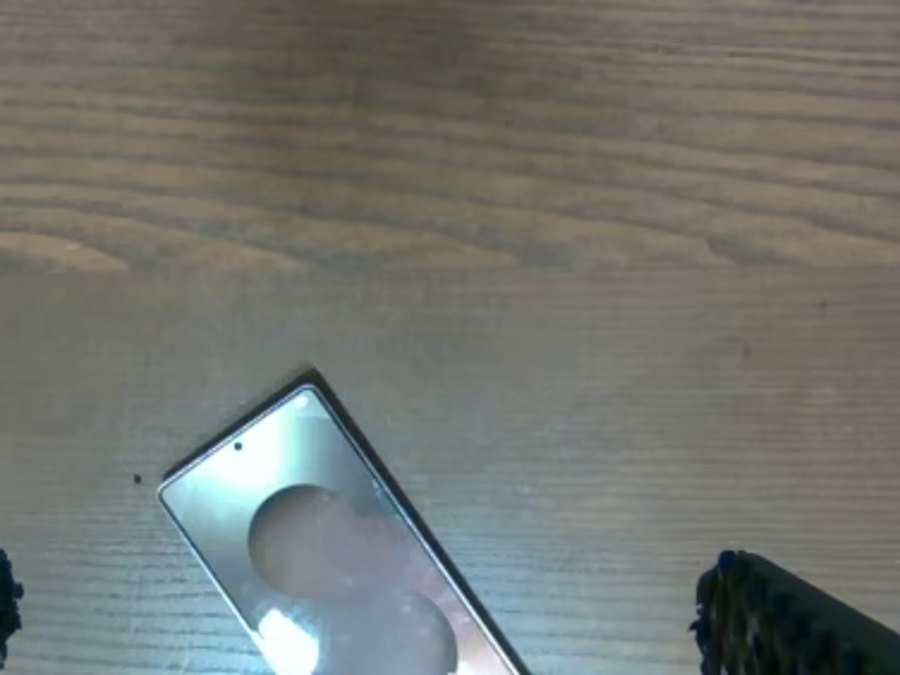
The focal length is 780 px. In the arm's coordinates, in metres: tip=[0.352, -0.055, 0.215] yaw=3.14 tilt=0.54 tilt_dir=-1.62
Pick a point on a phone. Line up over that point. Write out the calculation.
Phone: at (391, 664)
Where the gripper would land: (337, 450)
Error right in the image ≈ 0.022 m
Error up in the image ≈ -0.084 m
Image right, in the arm's axes = (cos(yaw), sin(yaw)) = (cos(3.14), sin(3.14)) = (-1.000, 0.002)
Image up, in the arm's axes = (-sin(yaw), cos(yaw)) = (-0.002, -1.000)
Move = error right * image right + error up * image up = 0.022 * (-1.000, 0.002) + (-0.084) * (-0.002, -1.000) = (-0.022, 0.084) m
Goal = tip + move = (0.352, -0.055) + (-0.022, 0.084) = (0.330, 0.029) m
Length of the move = sqrt((-0.022)^2 + 0.084^2) = 0.087 m
Lined up to begin with (within 0.02 m)? 0.087 >= 0.02, so no
